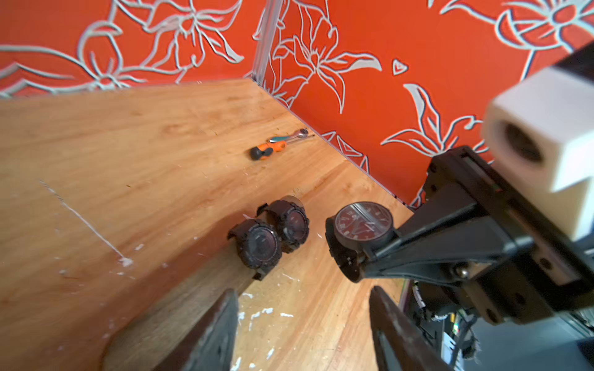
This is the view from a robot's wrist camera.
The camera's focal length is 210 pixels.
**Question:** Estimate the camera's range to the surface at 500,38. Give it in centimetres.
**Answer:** 45.3 cm or so.

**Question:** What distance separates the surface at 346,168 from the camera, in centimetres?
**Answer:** It's roughly 61.3 cm from the lens.

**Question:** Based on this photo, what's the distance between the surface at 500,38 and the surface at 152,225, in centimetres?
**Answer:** I'd say 75.9 cm.

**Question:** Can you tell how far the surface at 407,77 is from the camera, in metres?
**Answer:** Around 0.569 m.

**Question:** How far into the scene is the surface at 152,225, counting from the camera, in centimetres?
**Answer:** Looks like 30.8 cm.

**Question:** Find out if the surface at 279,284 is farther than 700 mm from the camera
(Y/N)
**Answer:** N

